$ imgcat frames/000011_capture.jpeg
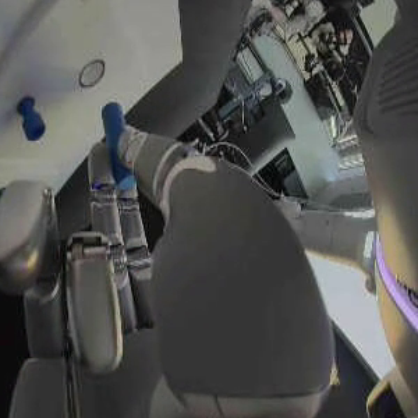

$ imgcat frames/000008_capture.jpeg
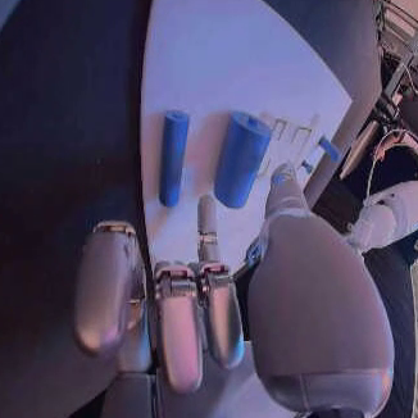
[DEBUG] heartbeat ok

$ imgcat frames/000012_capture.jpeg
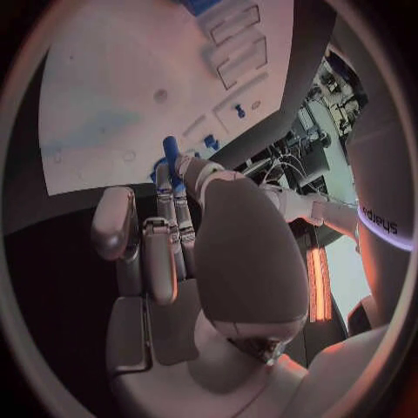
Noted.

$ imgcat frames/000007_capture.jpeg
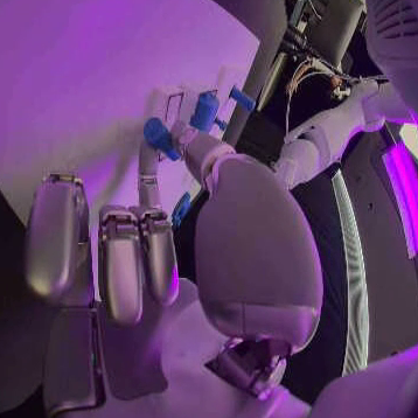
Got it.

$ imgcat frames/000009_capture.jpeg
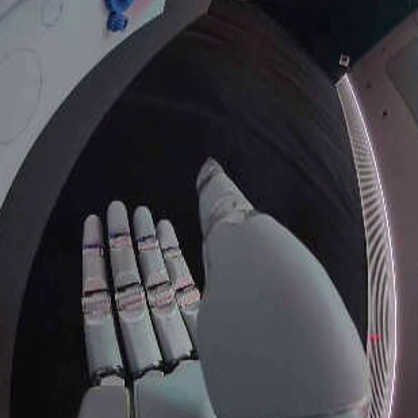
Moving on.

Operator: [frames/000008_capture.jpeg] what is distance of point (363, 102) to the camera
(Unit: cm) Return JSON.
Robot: {"result_cm": 32.1}
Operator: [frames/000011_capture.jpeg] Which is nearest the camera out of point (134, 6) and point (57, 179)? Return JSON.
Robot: {"result": "point (134, 6)"}
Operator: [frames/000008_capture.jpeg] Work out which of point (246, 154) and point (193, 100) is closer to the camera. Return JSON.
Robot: {"result": "point (193, 100)"}
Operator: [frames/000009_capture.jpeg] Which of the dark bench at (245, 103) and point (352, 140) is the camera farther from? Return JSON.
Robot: {"result": "point (352, 140)"}
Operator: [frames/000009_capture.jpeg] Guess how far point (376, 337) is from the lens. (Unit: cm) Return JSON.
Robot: {"result_cm": 89.0}
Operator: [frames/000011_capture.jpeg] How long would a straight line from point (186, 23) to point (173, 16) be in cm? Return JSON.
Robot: {"result_cm": 2.7}
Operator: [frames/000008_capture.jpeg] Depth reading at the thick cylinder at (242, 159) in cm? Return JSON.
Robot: {"result_cm": 12.7}
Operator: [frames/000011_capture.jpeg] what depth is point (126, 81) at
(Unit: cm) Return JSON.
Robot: {"result_cm": 15.2}
